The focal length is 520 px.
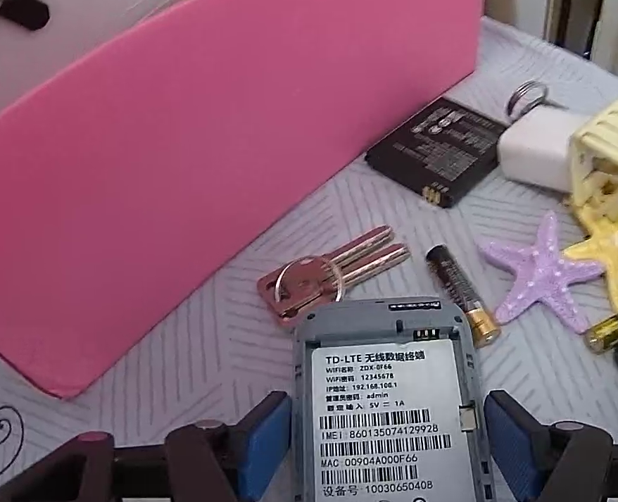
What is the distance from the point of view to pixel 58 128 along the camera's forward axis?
5.59 inches

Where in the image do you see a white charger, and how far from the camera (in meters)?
(535, 145), 0.214 meters

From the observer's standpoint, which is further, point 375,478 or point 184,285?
point 184,285

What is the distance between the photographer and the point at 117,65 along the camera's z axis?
14.6 cm

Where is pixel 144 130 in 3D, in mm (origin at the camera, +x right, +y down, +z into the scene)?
(-56, -40, 167)

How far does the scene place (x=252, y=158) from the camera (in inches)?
8.34

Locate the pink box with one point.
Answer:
(169, 164)

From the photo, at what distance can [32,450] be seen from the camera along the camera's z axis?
7.17 inches

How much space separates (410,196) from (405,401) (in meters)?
0.12

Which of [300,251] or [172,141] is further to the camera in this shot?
[300,251]

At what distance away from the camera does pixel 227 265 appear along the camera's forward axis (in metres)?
0.23

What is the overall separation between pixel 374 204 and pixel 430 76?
8.7 cm

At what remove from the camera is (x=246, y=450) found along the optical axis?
101 mm

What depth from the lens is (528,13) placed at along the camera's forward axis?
3.584ft

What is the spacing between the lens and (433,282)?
205mm

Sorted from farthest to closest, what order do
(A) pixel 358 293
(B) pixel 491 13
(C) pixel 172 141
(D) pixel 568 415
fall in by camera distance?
(B) pixel 491 13 > (A) pixel 358 293 > (C) pixel 172 141 > (D) pixel 568 415

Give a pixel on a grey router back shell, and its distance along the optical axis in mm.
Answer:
(390, 423), 134 mm

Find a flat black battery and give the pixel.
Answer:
[436,148]

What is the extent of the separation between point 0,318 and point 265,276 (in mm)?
108

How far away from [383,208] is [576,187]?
8.6 centimetres

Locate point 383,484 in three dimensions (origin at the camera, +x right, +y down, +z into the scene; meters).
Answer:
(0.018, 0.060, 0.124)
